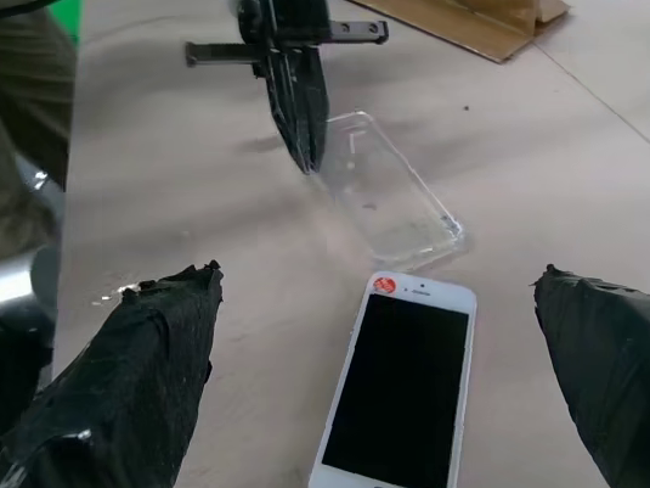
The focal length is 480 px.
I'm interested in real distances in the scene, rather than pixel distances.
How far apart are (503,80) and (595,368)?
332 millimetres

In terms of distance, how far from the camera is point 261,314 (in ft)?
0.779

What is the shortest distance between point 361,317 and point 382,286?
0.066 feet

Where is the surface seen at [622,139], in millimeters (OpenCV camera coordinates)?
(198, -69, 314)

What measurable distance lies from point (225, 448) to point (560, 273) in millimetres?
154

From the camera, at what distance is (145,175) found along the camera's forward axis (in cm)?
31.0

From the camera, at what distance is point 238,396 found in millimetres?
209

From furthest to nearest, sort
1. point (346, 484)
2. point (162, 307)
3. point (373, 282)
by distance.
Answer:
point (373, 282) > point (346, 484) > point (162, 307)

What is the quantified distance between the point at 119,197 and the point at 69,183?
4.3 cm

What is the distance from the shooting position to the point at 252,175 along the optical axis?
0.303 meters

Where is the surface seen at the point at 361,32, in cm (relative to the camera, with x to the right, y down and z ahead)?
(2.2, -12.6, 28.5)

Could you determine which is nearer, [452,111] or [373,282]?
[373,282]

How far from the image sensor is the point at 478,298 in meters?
0.231

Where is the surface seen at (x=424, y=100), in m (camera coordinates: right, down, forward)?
(0.072, -0.103, 0.345)

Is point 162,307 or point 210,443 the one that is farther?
point 210,443

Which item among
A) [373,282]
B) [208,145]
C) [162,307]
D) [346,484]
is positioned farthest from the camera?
[208,145]

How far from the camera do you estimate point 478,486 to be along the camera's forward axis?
17.5 centimetres

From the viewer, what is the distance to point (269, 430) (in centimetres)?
19.9

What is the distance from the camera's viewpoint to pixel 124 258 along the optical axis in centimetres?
27.1

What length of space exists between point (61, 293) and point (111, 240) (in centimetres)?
4.0

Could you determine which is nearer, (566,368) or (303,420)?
(566,368)

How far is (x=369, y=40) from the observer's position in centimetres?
29.4

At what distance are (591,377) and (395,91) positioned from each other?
0.305 metres
